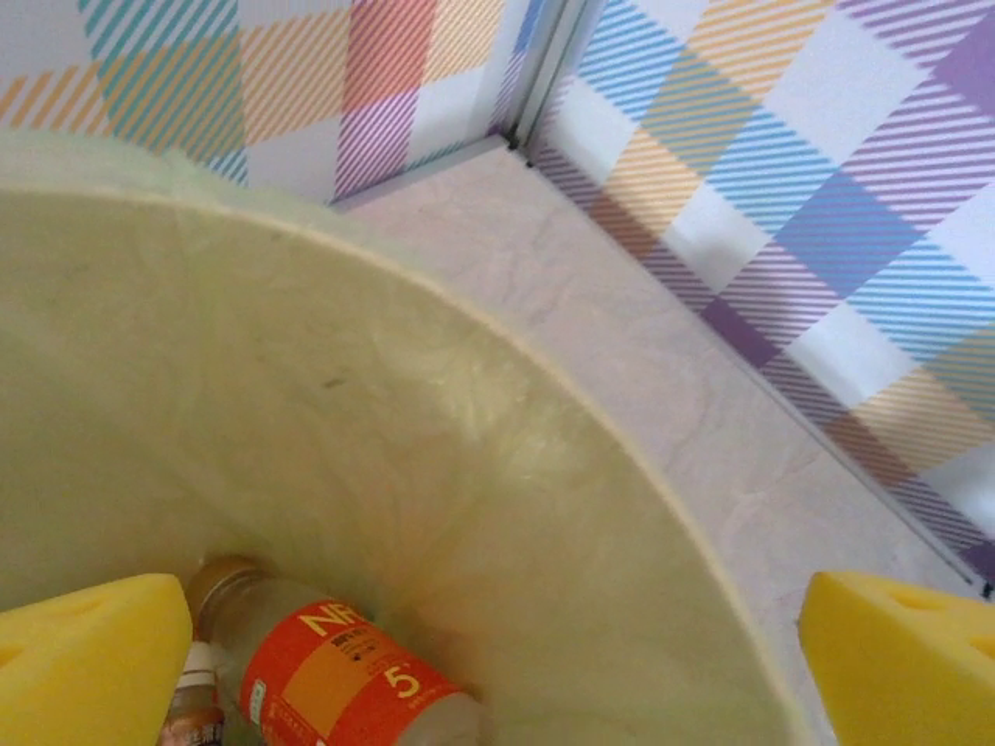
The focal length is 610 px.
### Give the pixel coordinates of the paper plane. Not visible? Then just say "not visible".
not visible

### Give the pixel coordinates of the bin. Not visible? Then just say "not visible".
(x=391, y=421)

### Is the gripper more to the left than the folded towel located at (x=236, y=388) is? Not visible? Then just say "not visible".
not visible

